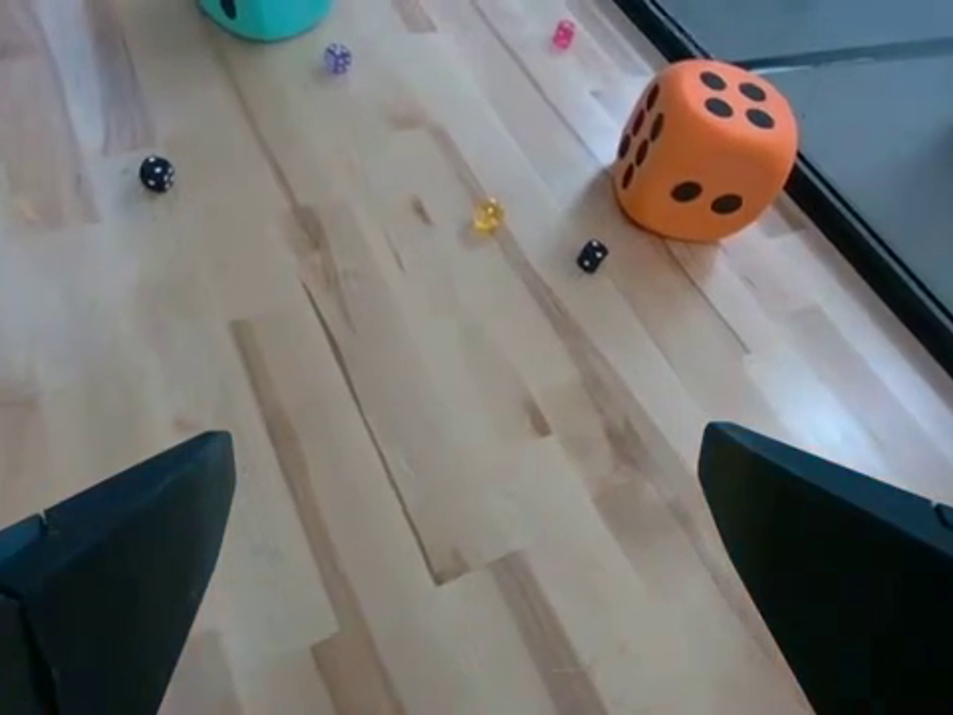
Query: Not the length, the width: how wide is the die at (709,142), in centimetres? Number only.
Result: 9.9
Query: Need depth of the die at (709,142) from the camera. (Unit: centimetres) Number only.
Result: 35.5
